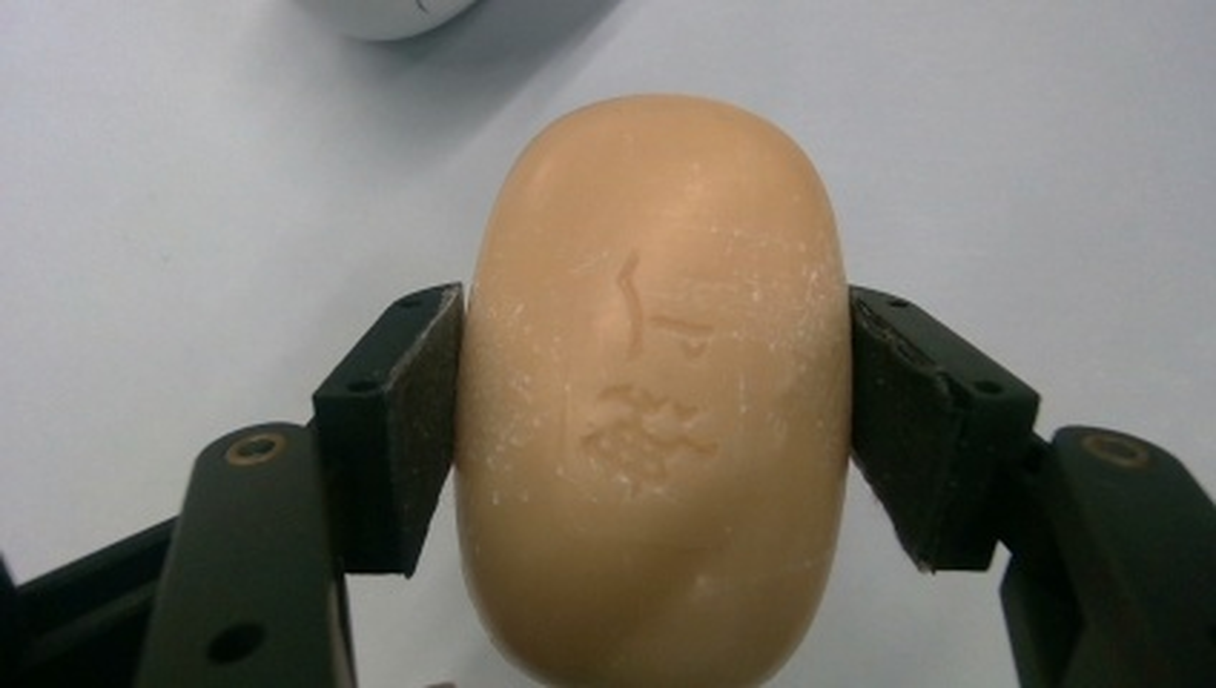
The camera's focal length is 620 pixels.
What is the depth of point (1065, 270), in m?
0.18
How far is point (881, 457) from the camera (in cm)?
9.0
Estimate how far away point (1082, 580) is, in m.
0.06
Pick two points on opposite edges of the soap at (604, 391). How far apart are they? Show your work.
Real size ≈ 5.9 cm
Edge pixels: (460, 391), (850, 391)
Apparent size = 850 − 460 = 390 px
